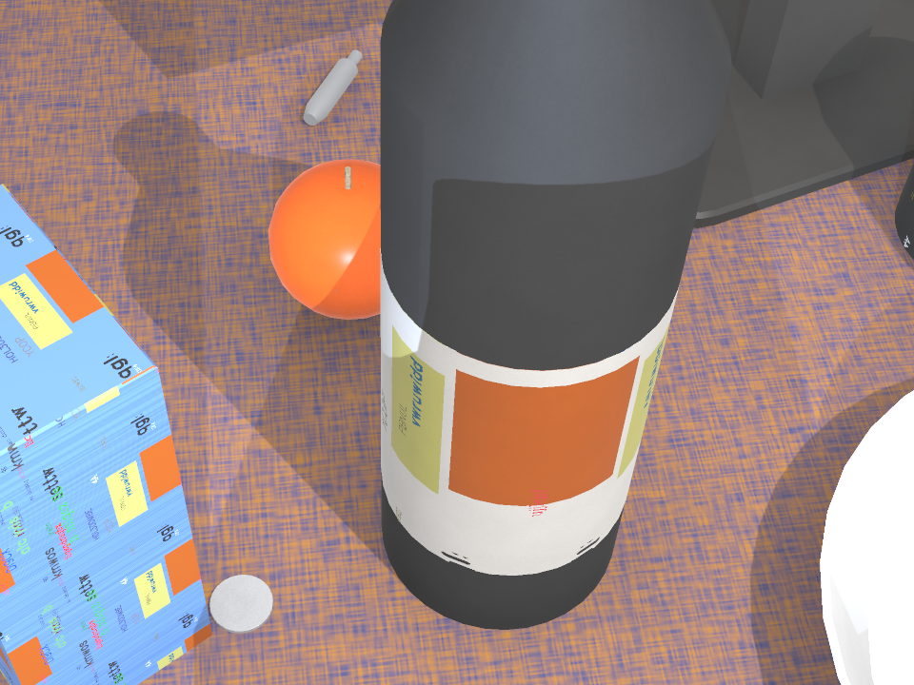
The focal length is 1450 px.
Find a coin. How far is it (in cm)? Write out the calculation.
Position in the image: (241, 603)
Edge pixels: (241, 575), (241, 633)
Apparent size = 633 - 575 = 58 px
Actual size ≈ 2.2 cm
Depth = focal length * actual size / apparent size = 1450 * 2.2 / 58 = 55.0 cm
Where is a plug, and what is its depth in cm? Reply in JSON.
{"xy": [331, 88], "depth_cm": 67.5}
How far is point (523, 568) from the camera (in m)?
0.485
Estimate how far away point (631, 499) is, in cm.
55.6
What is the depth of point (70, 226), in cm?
63.0
